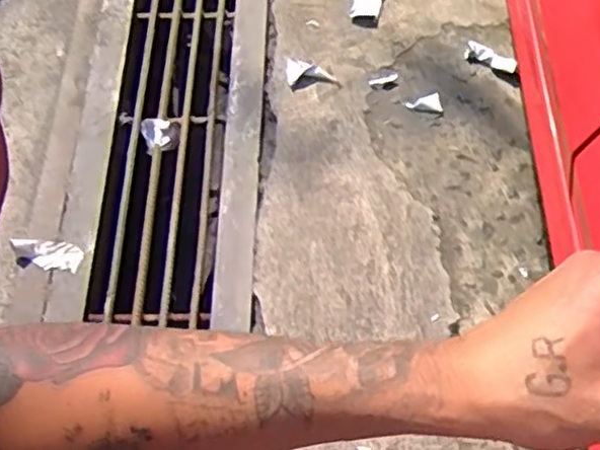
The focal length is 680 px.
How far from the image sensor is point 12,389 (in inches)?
11.98

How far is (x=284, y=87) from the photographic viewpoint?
0.94m

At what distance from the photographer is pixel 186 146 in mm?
949

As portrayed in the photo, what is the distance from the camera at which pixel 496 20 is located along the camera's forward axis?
1018 millimetres

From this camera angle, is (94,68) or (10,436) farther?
(94,68)

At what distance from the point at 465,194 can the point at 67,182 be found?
52.2 centimetres

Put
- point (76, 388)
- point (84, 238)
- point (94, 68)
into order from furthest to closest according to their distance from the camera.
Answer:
1. point (94, 68)
2. point (84, 238)
3. point (76, 388)

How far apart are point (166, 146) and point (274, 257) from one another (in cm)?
24.9

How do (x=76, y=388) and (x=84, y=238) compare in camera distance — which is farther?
(x=84, y=238)

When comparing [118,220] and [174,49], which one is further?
[174,49]

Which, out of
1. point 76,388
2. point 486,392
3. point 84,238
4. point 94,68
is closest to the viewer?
point 486,392

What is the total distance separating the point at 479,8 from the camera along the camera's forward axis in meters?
1.03

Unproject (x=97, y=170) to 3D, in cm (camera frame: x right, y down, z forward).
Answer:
(-26.9, -7.2, 90.0)

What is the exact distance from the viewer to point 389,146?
2.935ft

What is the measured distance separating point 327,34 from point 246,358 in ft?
2.47

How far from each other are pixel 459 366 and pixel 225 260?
56.7 centimetres

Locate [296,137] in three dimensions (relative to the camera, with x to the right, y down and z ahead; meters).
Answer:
(-0.005, -0.118, 0.906)

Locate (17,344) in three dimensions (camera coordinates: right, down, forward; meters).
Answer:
(-0.131, 0.055, 0.314)

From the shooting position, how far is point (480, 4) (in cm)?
103.6

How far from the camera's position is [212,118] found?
95.8 cm

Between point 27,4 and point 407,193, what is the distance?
650mm

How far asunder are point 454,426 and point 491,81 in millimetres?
778

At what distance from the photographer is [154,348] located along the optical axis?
0.32m
